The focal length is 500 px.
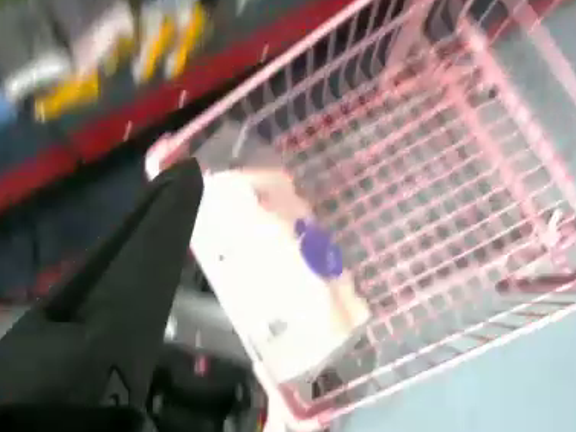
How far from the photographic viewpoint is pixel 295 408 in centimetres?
45.1

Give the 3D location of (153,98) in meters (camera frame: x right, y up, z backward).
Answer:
(-0.198, 0.176, -0.776)

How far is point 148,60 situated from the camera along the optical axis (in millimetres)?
746

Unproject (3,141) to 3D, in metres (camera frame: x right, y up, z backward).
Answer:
(-0.424, 0.115, -0.816)

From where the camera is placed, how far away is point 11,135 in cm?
81.3

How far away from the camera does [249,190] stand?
49.3 centimetres

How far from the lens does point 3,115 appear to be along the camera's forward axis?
795mm

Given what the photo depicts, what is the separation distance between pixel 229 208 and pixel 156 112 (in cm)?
37.1

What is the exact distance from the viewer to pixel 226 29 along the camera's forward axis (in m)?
0.739

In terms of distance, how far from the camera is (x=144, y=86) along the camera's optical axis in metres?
0.775

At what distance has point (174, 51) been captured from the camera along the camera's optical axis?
0.741 meters

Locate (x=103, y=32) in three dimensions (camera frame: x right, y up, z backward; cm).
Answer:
(-25.0, 25.2, -71.6)

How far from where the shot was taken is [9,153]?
0.816 meters

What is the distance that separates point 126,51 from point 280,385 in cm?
52.9
